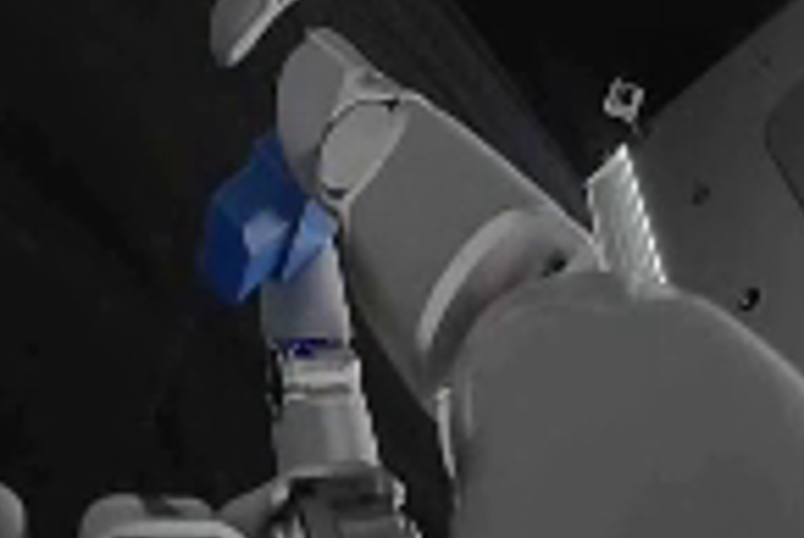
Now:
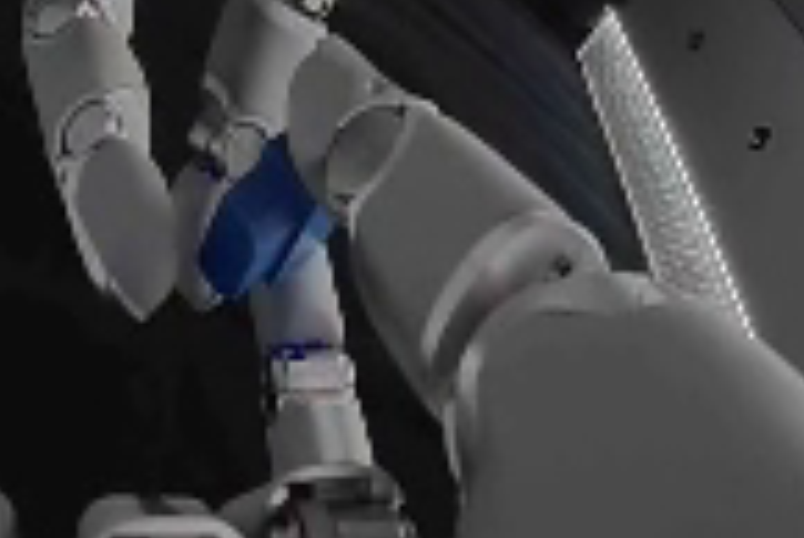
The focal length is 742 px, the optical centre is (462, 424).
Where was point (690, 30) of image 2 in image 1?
[696, 183]
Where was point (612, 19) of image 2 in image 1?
[624, 158]
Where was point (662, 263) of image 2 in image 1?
hidden
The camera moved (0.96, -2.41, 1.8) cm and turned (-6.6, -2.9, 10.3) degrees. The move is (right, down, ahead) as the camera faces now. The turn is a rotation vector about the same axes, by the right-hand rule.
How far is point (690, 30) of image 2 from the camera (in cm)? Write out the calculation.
In image 1: (696, 183)
Lens distortion: too large to triangulate
Estimated depth ≈ 234.3 cm
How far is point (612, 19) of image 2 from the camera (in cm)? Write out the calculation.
In image 1: (624, 158)
Lens distortion: too large to triangulate
Estimated depth ≈ 273.7 cm
